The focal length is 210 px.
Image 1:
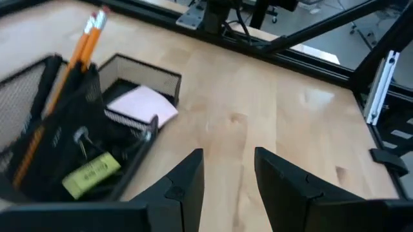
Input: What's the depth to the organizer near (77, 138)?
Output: ~19.6 centimetres
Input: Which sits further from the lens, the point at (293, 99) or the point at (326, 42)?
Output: The point at (326, 42)
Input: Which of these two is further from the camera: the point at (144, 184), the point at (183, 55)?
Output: The point at (183, 55)
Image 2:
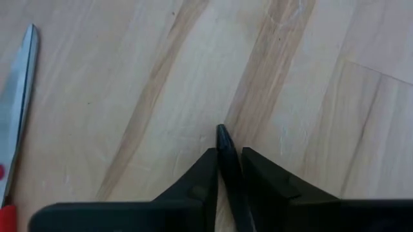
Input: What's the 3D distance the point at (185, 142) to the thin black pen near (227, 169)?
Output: ~2.5 centimetres
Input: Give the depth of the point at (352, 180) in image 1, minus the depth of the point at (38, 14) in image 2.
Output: 18.1 centimetres
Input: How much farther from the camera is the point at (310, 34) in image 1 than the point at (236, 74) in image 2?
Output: 31.6 centimetres
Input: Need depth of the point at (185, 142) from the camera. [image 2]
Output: ~10.7 centimetres
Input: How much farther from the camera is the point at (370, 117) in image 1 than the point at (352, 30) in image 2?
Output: 28.8 centimetres
